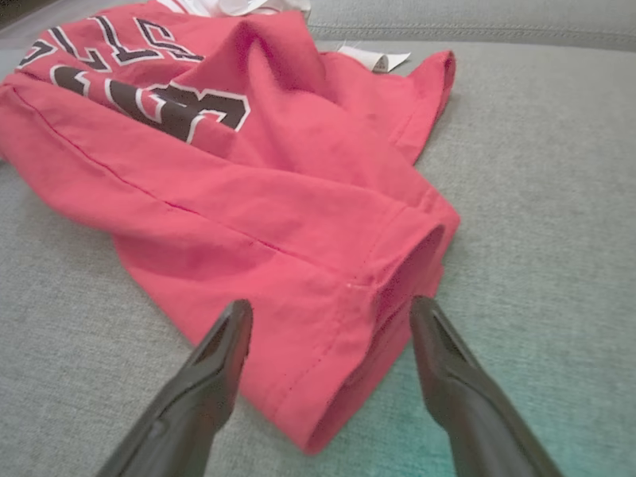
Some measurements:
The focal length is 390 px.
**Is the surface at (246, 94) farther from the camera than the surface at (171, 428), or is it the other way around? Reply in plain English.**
The surface at (246, 94), it's more distant.

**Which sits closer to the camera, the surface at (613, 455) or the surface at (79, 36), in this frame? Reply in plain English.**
The surface at (613, 455) is closer to the camera.

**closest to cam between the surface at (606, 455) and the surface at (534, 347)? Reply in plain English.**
The surface at (606, 455).

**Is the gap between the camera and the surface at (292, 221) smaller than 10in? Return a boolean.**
true

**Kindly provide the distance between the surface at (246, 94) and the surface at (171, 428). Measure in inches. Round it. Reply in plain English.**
I'd say 7in.

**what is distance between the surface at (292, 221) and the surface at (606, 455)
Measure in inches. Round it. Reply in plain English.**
About 5in.

